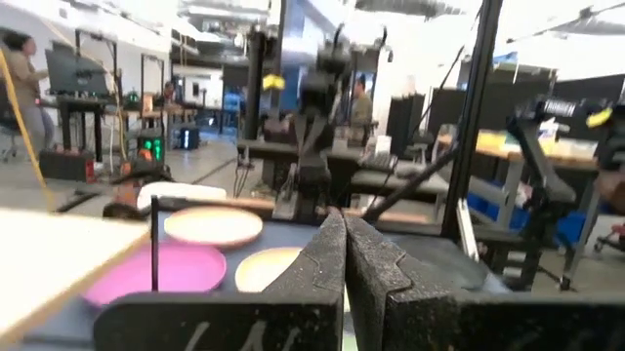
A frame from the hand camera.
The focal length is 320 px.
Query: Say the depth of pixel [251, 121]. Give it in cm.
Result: Pixel [251, 121] sits about 120.8 cm away.
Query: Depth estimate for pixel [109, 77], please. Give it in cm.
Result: 368.3 cm or so.
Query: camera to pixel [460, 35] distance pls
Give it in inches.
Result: It's about 172.8 in away.
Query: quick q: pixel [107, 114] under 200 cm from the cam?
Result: nope
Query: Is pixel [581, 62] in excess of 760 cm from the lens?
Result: nope
